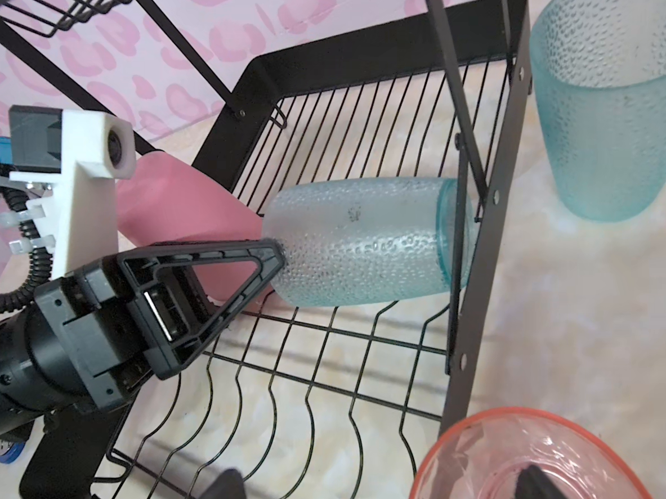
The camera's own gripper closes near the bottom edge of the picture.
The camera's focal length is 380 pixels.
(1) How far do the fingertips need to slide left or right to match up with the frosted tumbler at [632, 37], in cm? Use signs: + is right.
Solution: 14.1
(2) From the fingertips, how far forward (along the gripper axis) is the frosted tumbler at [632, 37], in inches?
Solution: 6.7
